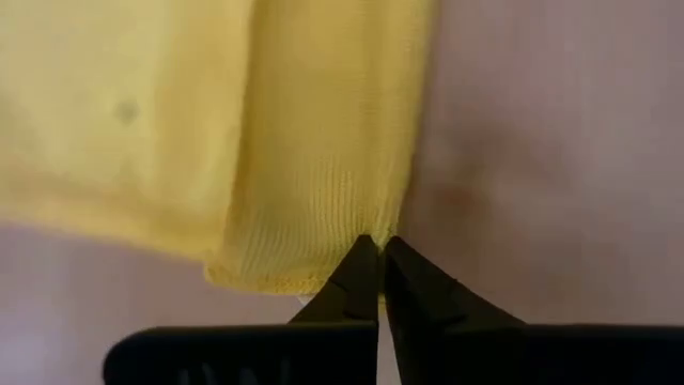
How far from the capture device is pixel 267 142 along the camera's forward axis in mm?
117

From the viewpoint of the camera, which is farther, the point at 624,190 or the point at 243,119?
the point at 243,119

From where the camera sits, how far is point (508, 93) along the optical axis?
94mm

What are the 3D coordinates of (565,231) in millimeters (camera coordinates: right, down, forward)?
(59, 10, 92)

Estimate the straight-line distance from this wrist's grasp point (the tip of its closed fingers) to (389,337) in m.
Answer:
0.026

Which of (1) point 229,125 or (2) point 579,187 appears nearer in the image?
(2) point 579,187

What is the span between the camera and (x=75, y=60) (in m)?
0.125

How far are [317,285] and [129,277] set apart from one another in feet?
0.275

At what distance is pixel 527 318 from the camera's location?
9.6 centimetres

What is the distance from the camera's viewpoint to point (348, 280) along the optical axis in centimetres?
7.3

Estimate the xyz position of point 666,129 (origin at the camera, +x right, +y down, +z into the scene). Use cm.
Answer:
(7.8, -1.6, 8.4)

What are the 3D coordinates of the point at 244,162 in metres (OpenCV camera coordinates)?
(-0.035, -0.012, 0.119)

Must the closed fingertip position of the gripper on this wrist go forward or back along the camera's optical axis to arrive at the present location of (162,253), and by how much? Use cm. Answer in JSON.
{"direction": "forward", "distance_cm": 2.5}

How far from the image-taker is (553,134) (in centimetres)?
9.1

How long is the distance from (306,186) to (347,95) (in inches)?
1.27

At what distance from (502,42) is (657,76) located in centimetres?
3.7

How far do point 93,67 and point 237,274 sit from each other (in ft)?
0.302

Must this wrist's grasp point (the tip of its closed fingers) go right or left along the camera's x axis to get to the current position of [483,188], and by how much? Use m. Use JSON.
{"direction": "right", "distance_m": 0.029}

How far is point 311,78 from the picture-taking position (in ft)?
0.367

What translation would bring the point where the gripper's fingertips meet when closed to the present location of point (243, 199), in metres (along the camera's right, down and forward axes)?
(-0.045, -0.018, 0.011)

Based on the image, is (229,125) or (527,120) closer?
(527,120)

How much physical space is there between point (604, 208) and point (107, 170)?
6.41 inches

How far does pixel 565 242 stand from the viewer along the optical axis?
0.301 ft

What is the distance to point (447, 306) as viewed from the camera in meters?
0.063

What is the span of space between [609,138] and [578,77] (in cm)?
1.7
